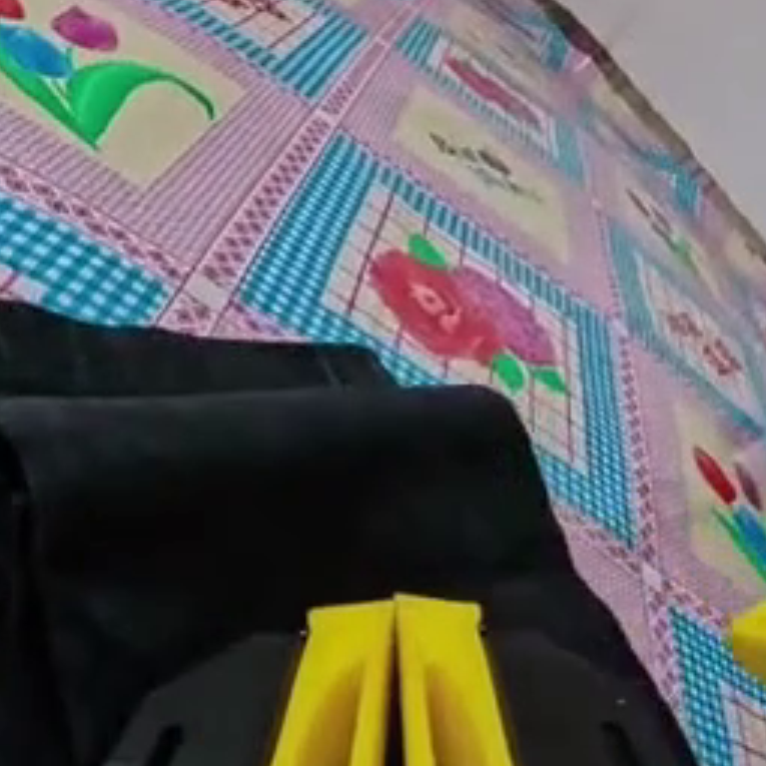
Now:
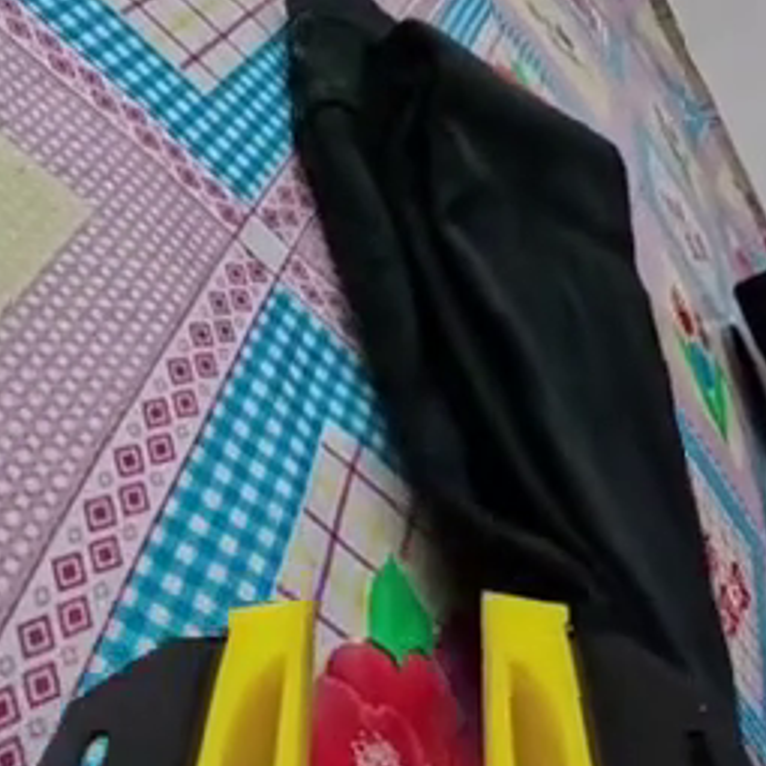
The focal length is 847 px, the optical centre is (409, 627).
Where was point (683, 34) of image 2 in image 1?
[645, 95]
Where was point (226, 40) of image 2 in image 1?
out of view
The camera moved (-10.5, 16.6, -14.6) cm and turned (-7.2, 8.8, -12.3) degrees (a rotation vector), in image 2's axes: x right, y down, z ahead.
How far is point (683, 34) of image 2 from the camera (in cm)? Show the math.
Match in image 1: (645, 95)
Lens distortion: too large to triangulate
Depth by eye ≈ 140.8 cm
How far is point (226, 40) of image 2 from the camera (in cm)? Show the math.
Match in image 1: out of view, so can't triangulate
Depth by eye ≈ 31.9 cm
